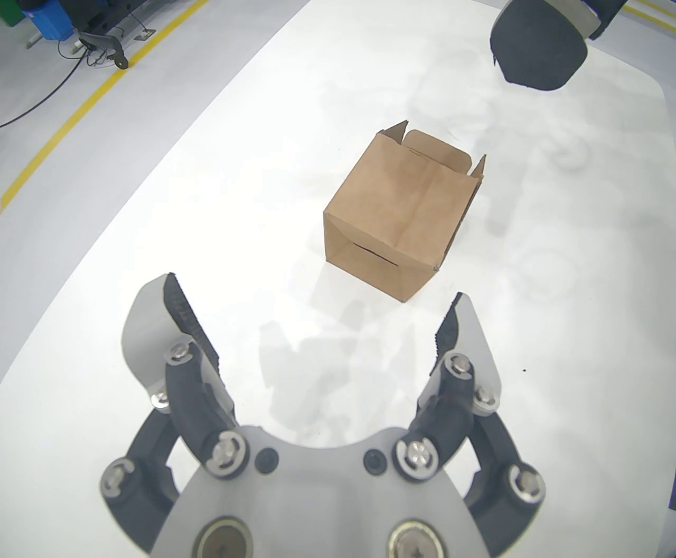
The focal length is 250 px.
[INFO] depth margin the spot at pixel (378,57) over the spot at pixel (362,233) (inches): 6.9
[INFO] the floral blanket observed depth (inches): Not in frame
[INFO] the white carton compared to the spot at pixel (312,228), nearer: White carton not found
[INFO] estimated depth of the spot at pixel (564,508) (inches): 6.5
